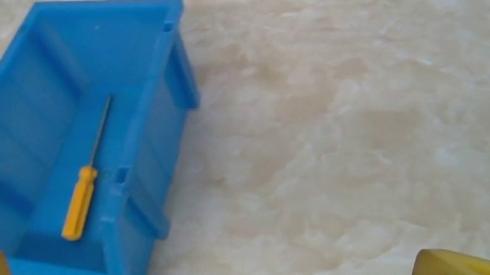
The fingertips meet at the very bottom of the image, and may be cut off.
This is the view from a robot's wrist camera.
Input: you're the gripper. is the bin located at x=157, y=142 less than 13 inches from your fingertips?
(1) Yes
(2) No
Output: 1
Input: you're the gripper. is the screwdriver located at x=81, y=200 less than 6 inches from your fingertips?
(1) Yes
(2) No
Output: 2
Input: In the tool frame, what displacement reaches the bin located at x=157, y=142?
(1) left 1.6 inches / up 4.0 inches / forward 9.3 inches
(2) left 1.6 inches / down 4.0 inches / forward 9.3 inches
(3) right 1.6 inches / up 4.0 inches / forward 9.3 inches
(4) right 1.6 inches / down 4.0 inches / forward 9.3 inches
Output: 2
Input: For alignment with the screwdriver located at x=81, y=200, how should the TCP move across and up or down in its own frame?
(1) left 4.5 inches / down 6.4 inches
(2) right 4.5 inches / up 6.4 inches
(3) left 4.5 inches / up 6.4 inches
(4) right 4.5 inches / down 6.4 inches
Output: 1
